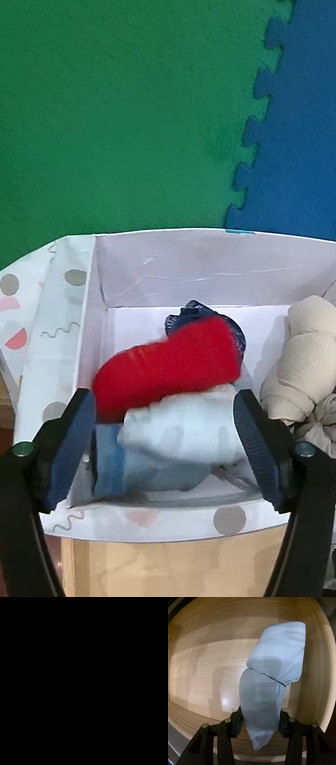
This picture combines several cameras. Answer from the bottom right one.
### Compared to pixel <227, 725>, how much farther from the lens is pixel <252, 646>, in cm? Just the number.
5.3

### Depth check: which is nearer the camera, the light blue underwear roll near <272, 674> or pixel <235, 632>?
light blue underwear roll near <272, 674>

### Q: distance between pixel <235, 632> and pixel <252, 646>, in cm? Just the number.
4.5

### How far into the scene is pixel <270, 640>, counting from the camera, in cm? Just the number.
7.6

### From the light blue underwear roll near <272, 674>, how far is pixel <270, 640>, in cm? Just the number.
3.7

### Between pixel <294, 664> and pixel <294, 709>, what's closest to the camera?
pixel <294, 664>

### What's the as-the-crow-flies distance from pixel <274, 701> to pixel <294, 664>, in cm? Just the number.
4.4

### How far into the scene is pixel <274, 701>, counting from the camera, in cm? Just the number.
7.5

